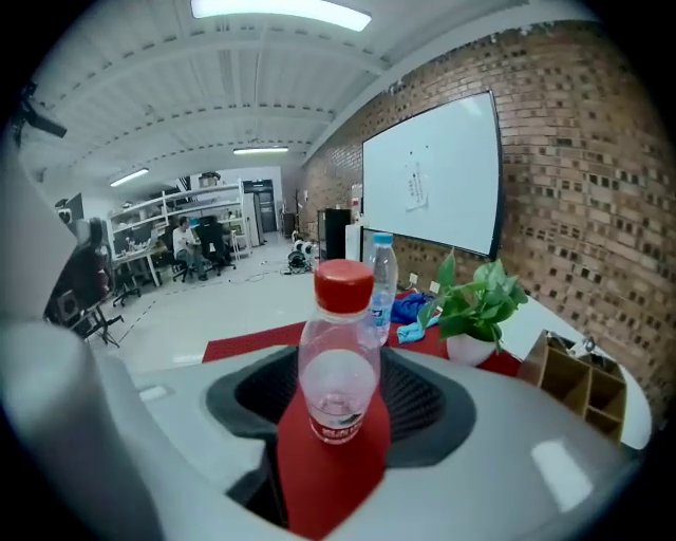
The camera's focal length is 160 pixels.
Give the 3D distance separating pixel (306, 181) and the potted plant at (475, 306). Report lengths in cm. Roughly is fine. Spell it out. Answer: Five hundred centimetres.
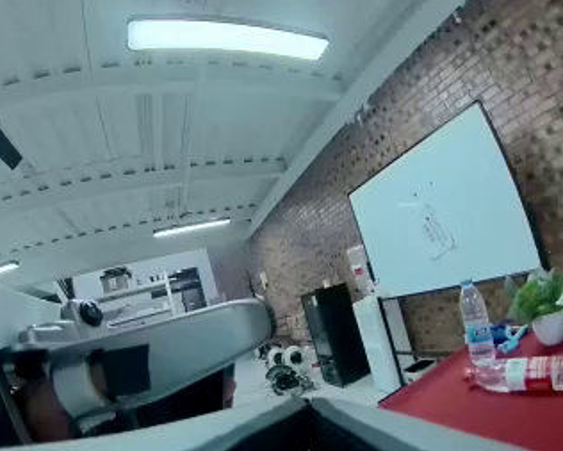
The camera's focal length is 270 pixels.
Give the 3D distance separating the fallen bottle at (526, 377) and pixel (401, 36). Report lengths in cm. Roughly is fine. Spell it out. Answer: Two hundred thirty-eight centimetres.
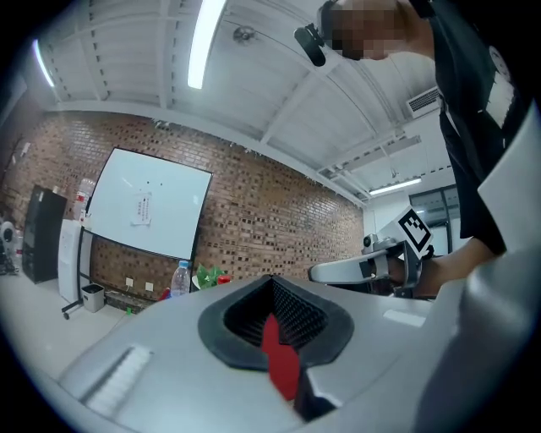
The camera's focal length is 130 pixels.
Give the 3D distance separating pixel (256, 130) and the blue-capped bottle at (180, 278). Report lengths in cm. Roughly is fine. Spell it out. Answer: Two hundred forty-three centimetres.
